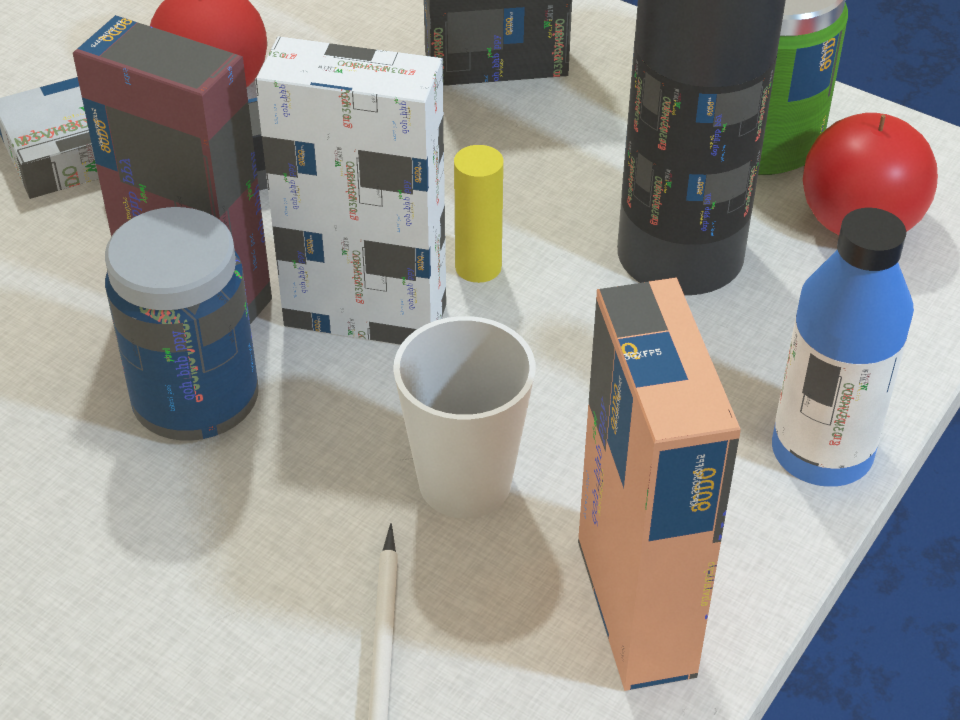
In camera coordinates, pixel 895,517 has a depth of 1.996 m.
In camera coordinates, pixel 192,213 has a depth of 0.851 m.
In camera coordinates, the cup near 464,383 has a depth of 0.860 m.
In camera coordinates, the cylinder near 478,212 has a depth of 0.941 m.
